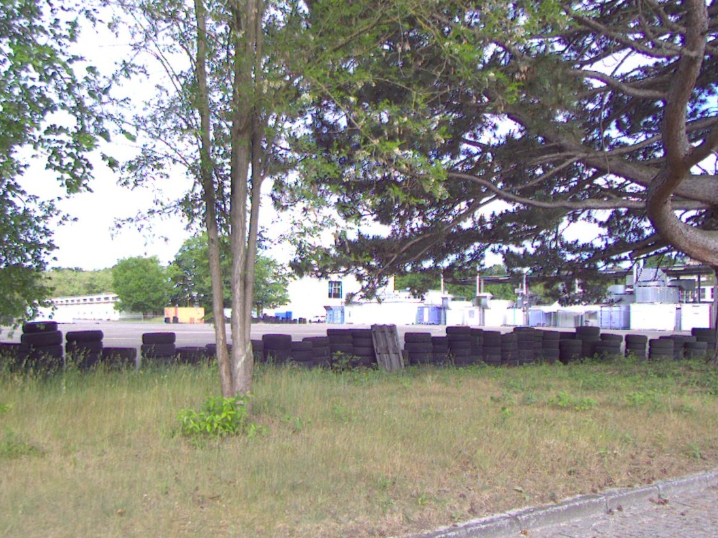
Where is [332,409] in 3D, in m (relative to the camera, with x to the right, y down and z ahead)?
(-0.32, 1.57, 7.46)

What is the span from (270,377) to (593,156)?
8.97 metres

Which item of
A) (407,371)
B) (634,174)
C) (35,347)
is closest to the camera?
(35,347)

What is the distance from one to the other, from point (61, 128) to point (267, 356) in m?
6.68

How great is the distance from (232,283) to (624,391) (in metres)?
6.48

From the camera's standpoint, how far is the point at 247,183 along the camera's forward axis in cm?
696

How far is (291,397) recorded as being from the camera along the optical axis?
8.60m

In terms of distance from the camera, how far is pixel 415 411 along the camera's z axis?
7.51 metres

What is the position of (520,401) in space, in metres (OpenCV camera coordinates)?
(2.04, 1.65, 8.56)

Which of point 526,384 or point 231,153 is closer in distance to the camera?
point 231,153

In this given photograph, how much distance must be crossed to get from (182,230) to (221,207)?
738 mm

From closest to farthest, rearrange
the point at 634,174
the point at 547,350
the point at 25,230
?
the point at 25,230 → the point at 634,174 → the point at 547,350

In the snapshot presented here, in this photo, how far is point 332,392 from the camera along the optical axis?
9.15m

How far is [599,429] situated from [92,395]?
5926 mm

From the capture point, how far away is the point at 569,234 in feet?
69.9

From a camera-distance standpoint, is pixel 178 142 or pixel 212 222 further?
pixel 212 222

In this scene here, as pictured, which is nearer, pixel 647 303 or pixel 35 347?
pixel 35 347

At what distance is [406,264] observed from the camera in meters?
15.1

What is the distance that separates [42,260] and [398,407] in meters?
6.27

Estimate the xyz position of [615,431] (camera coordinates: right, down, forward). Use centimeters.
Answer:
(254, 158, 682)

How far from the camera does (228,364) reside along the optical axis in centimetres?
691

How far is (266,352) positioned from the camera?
10958 mm

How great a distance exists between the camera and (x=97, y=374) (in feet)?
30.2
